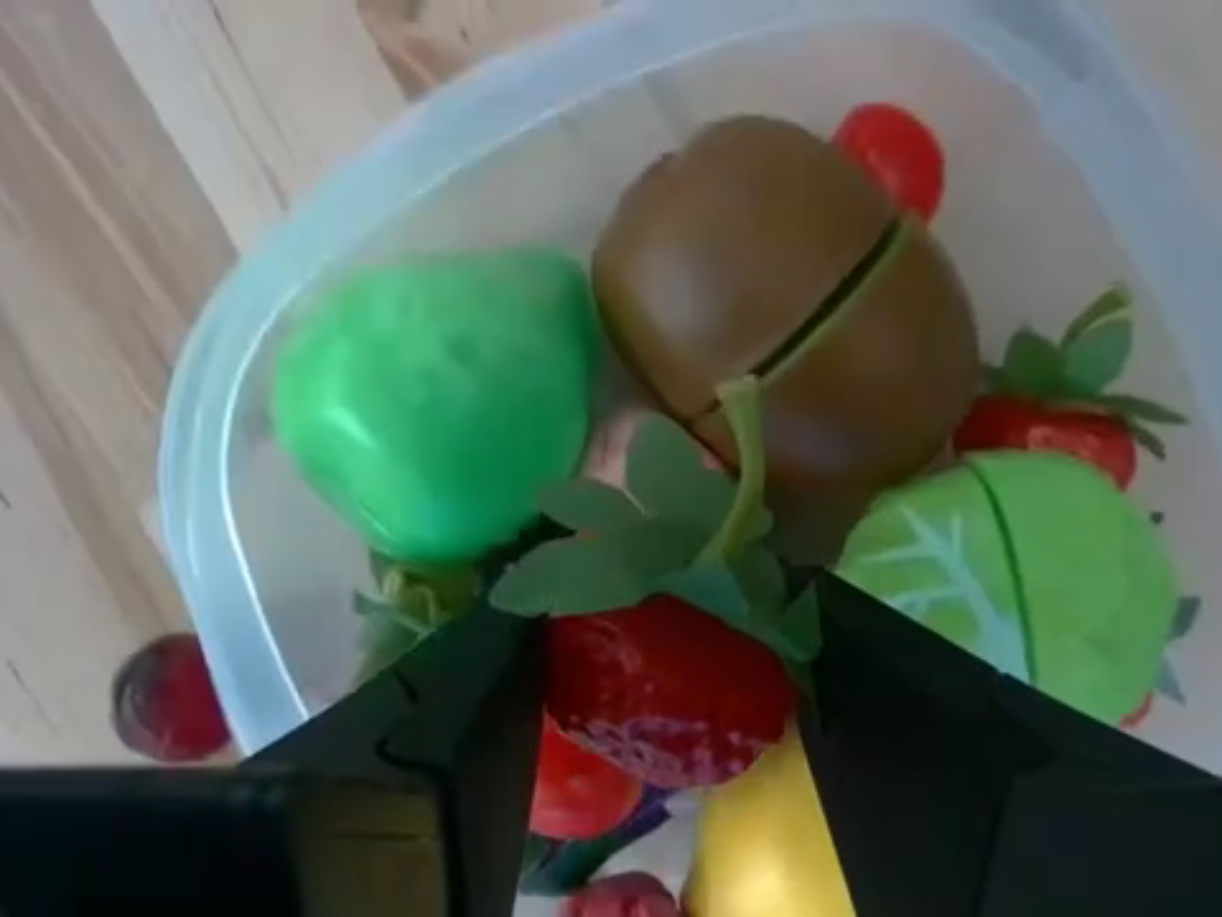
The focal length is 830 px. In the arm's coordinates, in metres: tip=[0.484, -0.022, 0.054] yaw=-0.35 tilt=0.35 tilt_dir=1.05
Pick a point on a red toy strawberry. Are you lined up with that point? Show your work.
Red toy strawberry: pixel (683, 632)
Spot straight below the gripper: (683, 610)
Error right in the picture ≈ -0.002 m
Error up in the picture ≈ 0.000 m
Picture right, in the arm's axes = (cos(yaw), sin(yaw)) = (cos(-0.35), sin(-0.35)) = (0.939, -0.343)
Picture up, in the arm's axes = (-sin(yaw), cos(yaw)) = (0.343, 0.939)
Move = error right × picture right + error up × picture up = -0.002 × (0.939, -0.343) + 0.000 × (0.343, 0.939) = (-0.002, 0.001) m
Target = tip + move = (0.484, -0.022) + (-0.002, 0.001) = (0.482, -0.021) m
Distance to move = √((-0.002)² + 0.001²) = 0.002 m
Lined up (within 0.02 m)? 0.002 < 0.02, so yes
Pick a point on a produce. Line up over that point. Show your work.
Produce: pixel (434, 370)
Spot straight below the gripper: (683, 610)
Error right in the picture ≈ -0.033 m
Error up in the picture ≈ 0.033 m
Picture right, in the arm's axes = (cos(yaw), sin(yaw)) = (cos(-0.35), sin(-0.35)) = (0.939, -0.343)
Picture up, in the arm's axes = (-sin(yaw), cos(yaw)) = (0.343, 0.939)
Move = error right × picture right + error up × picture up = -0.033 × (0.939, -0.343) + 0.033 × (0.343, 0.939) = (-0.020, 0.042) m
Target = tip + move = (0.484, -0.022) + (-0.020, 0.042) = (0.464, 0.020) m
Distance to move = √((-0.020)² + 0.042²) = 0.047 m
Lined up to begin with (within 0.02 m)? 0.047 ≥ 0.02, so no
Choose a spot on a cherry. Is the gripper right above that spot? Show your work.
Cherry: pixel (169, 709)
Spot straight below the gripper: (683, 610)
Error right in the picture ≈ -0.087 m
Error up in the picture ≈ -0.024 m
Picture right, in the arm's axes = (cos(yaw), sin(yaw)) = (cos(-0.35), sin(-0.35)) = (0.939, -0.343)
Picture up, in the arm's axes = (-sin(yaw), cos(yaw)) = (0.343, 0.939)
Move = error right × picture right + error up × picture up = -0.087 × (0.939, -0.343) + (-0.024) × (0.343, 0.939) = (-0.090, 0.007) m
Target = tip + move = (0.484, -0.022) + (-0.090, 0.007) = (0.394, -0.015) m
Distance to move = √((-0.090)² + 0.007²) = 0.090 m
Lined up (within 0.02 m)? 0.090 ≥ 0.02, so no
